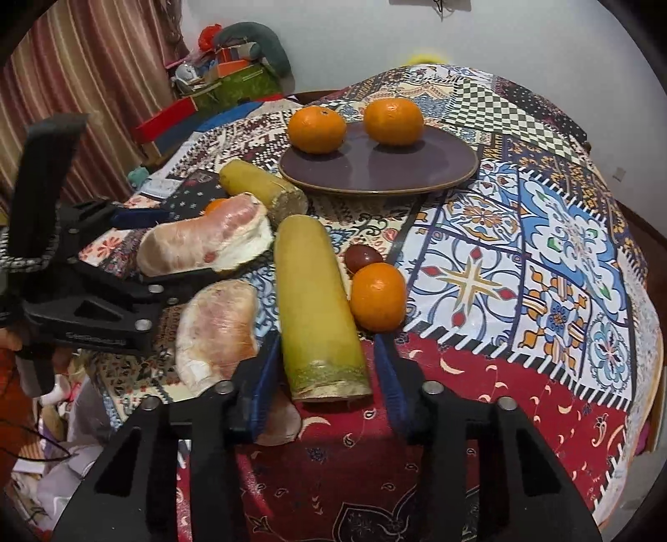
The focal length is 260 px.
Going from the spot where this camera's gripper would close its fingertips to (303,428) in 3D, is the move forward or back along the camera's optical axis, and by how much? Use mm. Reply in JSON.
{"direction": "back", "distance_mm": 30}

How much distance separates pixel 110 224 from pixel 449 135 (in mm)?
337

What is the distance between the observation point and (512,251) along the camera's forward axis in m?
0.135

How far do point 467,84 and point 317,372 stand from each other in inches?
21.22

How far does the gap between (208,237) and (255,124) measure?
27.6 cm

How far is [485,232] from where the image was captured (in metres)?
0.149

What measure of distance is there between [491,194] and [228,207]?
0.210m

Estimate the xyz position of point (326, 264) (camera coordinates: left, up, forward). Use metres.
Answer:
(0.000, 0.006, 0.132)

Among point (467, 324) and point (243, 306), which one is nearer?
point (467, 324)

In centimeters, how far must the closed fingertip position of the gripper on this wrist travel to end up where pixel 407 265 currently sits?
6.8

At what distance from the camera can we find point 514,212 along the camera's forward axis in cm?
16.6

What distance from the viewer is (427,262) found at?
0.148 meters

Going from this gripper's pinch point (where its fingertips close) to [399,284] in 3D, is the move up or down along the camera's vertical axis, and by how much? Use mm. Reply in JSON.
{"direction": "up", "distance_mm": 33}

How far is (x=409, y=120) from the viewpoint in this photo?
215 millimetres

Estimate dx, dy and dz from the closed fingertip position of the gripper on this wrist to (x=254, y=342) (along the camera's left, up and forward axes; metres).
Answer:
(0.039, 0.001, 0.003)

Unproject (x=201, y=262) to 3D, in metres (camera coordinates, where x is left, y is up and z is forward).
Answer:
(0.082, 0.009, 0.157)

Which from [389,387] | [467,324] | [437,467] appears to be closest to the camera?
[437,467]

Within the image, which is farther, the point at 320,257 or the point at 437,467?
the point at 320,257

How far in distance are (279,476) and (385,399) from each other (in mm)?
56

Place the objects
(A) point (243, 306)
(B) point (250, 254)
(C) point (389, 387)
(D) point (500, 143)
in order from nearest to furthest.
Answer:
(C) point (389, 387), (A) point (243, 306), (B) point (250, 254), (D) point (500, 143)

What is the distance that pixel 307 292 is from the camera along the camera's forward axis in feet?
0.393

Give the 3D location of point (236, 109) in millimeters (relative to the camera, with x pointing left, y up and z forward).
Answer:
(380, 709, 886)

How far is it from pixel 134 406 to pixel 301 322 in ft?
0.378

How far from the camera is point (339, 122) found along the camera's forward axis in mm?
233

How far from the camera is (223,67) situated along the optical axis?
1043 mm

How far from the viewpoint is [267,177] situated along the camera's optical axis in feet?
0.644

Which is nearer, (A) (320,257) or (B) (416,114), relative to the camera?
(A) (320,257)
